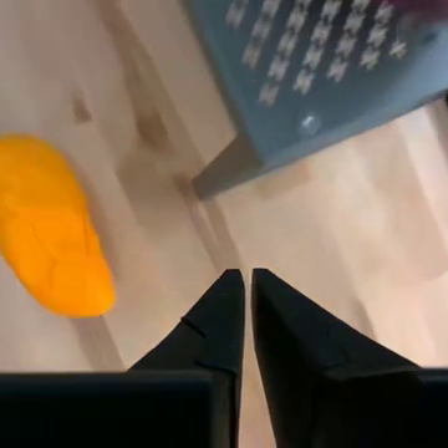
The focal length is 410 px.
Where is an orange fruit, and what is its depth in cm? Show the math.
Location: (32, 198)
Endpoints: (8, 136), (77, 316)
Apparent size = √((77 − 8)² + (316 − 136)²) = 193 px
Actual size ≈ 10.6 cm
Distance from the camera = focal length × actual size / apparent size = 410 × 10.6 / 193 = 22.5 cm
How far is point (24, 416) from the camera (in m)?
0.035
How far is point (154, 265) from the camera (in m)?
0.273
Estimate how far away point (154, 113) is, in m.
0.279
